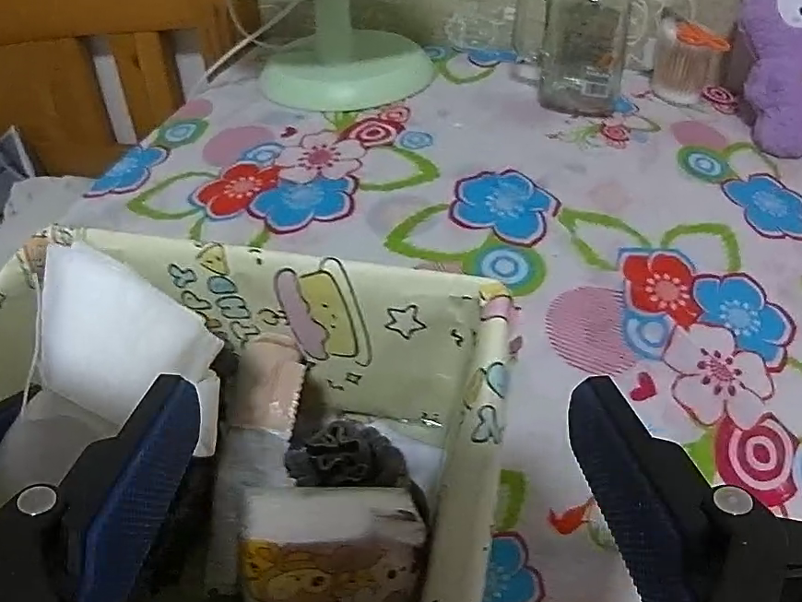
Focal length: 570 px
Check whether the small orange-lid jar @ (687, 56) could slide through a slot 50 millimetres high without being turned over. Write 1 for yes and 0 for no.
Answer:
0
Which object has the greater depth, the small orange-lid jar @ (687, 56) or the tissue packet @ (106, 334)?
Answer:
the small orange-lid jar
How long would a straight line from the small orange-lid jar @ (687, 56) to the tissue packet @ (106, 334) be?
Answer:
approximately 529 millimetres
